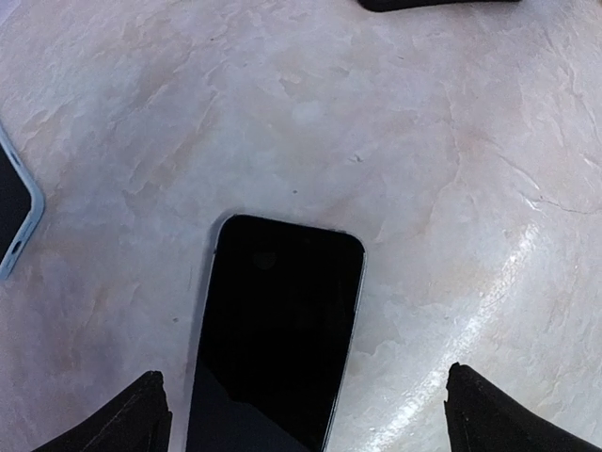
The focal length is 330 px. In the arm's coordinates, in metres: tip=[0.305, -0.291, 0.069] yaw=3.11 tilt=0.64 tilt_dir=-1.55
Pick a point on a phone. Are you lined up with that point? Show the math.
Phone: at (283, 294)
Going straight down, the gripper lands at: (310, 357)
Error right in the picture ~ -0.012 m
Error up in the picture ~ 0.030 m
Picture right, in the arm's axes = (cos(yaw), sin(yaw)) = (cos(3.11), sin(3.11)) = (-1.000, 0.032)
Picture up, in the arm's axes = (-sin(yaw), cos(yaw)) = (-0.032, -1.000)
Move = error right * picture right + error up * picture up = -0.012 * (-1.000, 0.032) + 0.030 * (-0.032, -1.000) = (0.011, -0.030) m
Goal = tip + move = (0.305, -0.291) + (0.011, -0.030) = (0.316, -0.321) m
Length of the move = sqrt(0.011**2 + (-0.030)**2) = 0.032 m
Lined up (within 0.02 m)? 0.032 >= 0.02, so no
